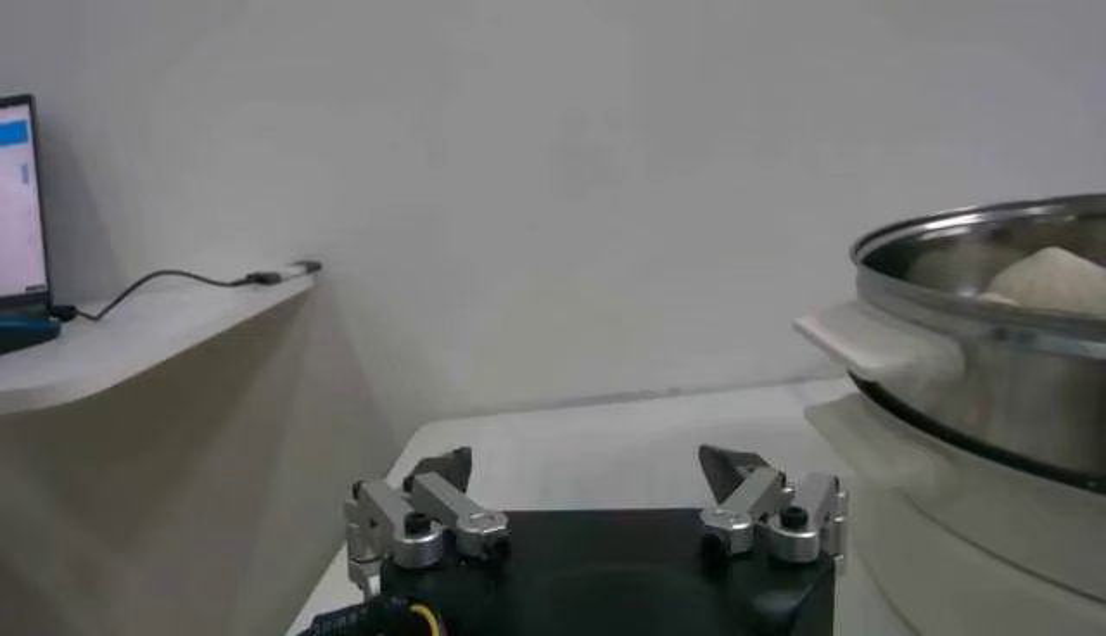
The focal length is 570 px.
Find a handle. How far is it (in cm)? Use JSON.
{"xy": [889, 349], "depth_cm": 26.9}
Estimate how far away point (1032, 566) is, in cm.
25.8
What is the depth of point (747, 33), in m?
0.580
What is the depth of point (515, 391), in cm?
71.8
